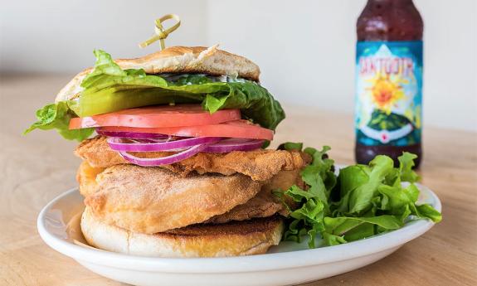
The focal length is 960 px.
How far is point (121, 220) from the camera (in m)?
0.495
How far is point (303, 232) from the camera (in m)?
0.544
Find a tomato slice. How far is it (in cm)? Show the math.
Position in the image: (206, 130)
Endpoints: (99, 128), (272, 132)
Size in pixels = √((272 − 99)² + (132 − 128)²) = 173 px
True size ≈ 9.5 cm
Distance from the camera = focal length × true size ÷ size in pixels = 960 × 9.5 ÷ 173 = 52.7 cm
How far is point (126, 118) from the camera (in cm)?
52.1
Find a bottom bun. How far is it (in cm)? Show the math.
Position in the image: (186, 239)
Endpoints: (85, 237), (280, 237)
Size in pixels = 280 − 85 = 195 px
True size ≈ 10.3 cm
Distance from the camera = focal length × true size ÷ size in pixels = 960 × 10.3 ÷ 195 = 50.7 cm
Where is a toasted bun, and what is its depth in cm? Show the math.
Position in the image: (177, 65)
Endpoints: (58, 93), (254, 63)
Size in pixels = √((254 − 58)² + (93 − 63)²) = 198 px
True size ≈ 10.9 cm
Distance from the camera = focal length × true size ÷ size in pixels = 960 × 10.9 ÷ 198 = 52.8 cm
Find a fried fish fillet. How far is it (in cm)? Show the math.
Position in the image: (202, 161)
Endpoints: (75, 152), (305, 164)
Size in pixels = √((305 − 75)² + (164 − 152)²) = 230 px
True size ≈ 12.6 cm
Distance from the camera = focal length × true size ÷ size in pixels = 960 × 12.6 ÷ 230 = 52.6 cm
